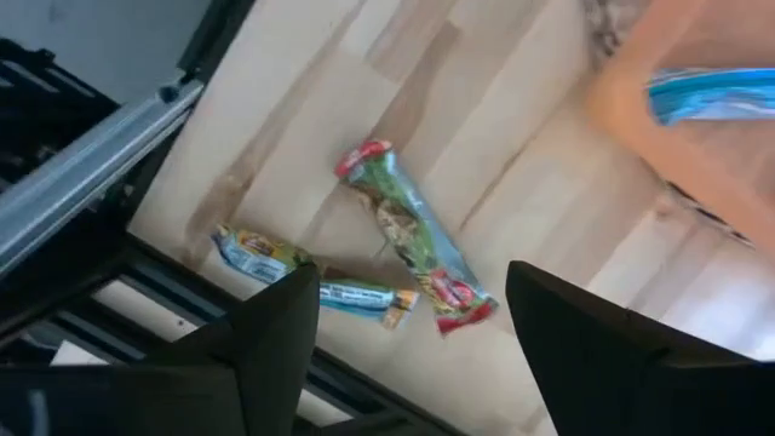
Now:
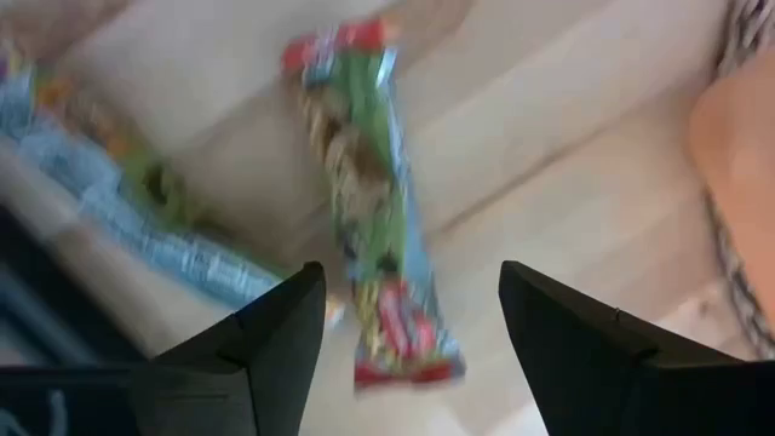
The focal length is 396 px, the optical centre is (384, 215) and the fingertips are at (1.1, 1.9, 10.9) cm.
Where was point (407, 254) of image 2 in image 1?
[439, 253]
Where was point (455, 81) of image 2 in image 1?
[433, 144]
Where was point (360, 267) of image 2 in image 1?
[417, 269]
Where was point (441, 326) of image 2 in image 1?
[478, 284]
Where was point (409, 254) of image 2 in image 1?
[441, 252]
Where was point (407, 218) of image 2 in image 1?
[432, 233]
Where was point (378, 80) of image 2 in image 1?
[389, 169]
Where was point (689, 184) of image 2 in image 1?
[611, 141]
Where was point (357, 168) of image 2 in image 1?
[395, 218]
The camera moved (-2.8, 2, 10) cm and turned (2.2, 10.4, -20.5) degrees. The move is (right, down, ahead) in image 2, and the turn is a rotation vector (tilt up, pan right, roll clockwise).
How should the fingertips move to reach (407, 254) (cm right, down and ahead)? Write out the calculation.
Same point in image 1: (439, 253)
Lens distortion: small
With the camera's turn undone = (439, 253) rotated by (-2.2, -10.4, 20.5) degrees = (349, 272)
Parallax in x = 349 - 407 = -58 px
Pixels from centre = 349 - 384 = -35 px
Depth = (focal length · move right - pixels from centre · move ahead) / parallax = (396 · (-2.8) - (-35) · 10) / (-58) = (-1108.8 - (-350)) / (-58) = -758.8 / (-58) = 13.1 cm
Right of the camera = (x - centre x) · depth / focal length = (407 - 384) · 13.1 / 396 = 0.8 cm
Down from the camera = (y - centre y) · depth / focal length = (254 - 215) · 13.1 / 396 = 1.3 cm
From the fingertips = (right, down, depth) - fingertips = (0.8, 1.3, 13.1) - (1.1, 1.9, 10.9) = (-0.3, -0.6, 2.2) cm
Between the fingers? no
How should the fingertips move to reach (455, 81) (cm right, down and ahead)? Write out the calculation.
Same point in image 1: (433, 144)
Lens distortion: small
With the camera's turn undone = (433, 144) rotated by (-2.2, -10.4, 20.5) degrees = (381, 169)
Parallax in y = 169 - 81 = 88 px
Pixels from centre = 169 - 215 = -46 px
Depth = (focal length · move down - pixels from centre · move ahead) / parallax = (396 · 2 - (-46) · 10) / 88 = (792 - (-460)) / 88 = 1252 / 88 = 14.2 cm
Right of the camera = (x - centre x) · depth / focal length = (455 - 384) · 14.2 / 396 = 2.5 cm
Down from the camera = (y - centre y) · depth / focal length = (81 - 215) · 14.2 / 396 = -4.8 cm
From the fingertips = (right, down, depth) - fingertips = (2.5, -4.8, 14.2) - (1.1, 1.9, 10.9) = (1.4, -6.7, 3.3) cm
Between the fingers? no
